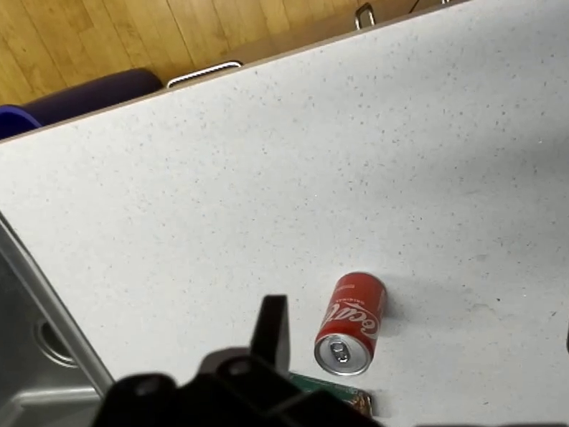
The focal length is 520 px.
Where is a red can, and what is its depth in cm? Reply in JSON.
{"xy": [346, 338], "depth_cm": 48.1}
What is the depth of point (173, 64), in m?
1.419
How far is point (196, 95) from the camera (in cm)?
49.4
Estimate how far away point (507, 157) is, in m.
0.461
